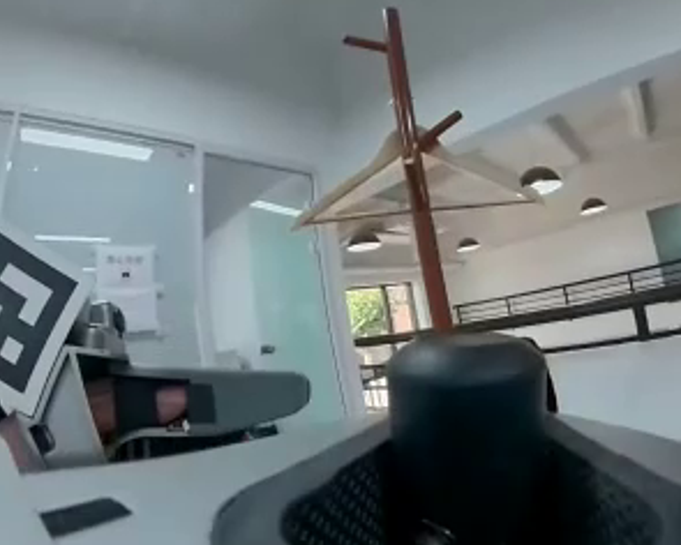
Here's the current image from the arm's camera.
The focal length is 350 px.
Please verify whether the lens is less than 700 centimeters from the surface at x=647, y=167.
yes

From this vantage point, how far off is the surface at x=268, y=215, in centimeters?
about 310 centimeters

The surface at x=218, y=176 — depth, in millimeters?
about 2571 millimeters

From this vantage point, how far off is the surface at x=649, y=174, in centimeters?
about 397 centimeters

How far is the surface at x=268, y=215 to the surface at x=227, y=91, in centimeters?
about 105 centimeters

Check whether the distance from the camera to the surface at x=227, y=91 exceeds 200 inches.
no

